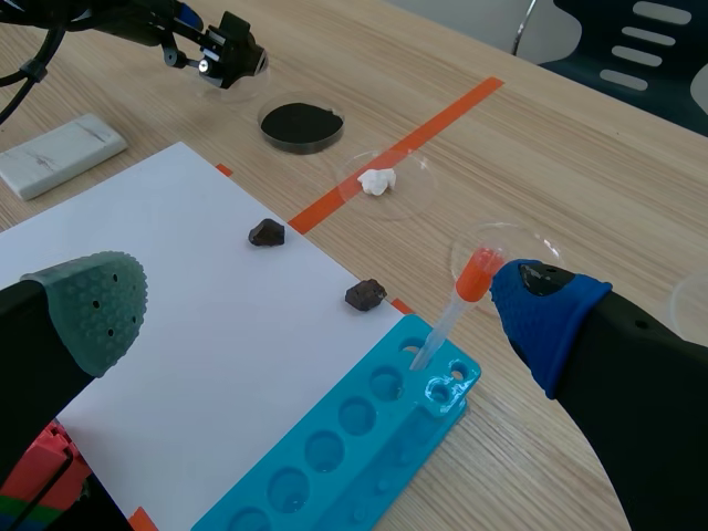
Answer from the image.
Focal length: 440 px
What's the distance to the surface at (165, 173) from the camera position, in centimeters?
roughly 40.1 cm
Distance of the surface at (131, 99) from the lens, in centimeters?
roughly 46.9 cm
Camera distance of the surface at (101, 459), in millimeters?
roughly 256 mm
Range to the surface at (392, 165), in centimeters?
roughly 41.6 cm
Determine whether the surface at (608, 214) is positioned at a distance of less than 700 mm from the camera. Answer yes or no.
yes
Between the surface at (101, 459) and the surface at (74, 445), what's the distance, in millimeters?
roughly 20 mm
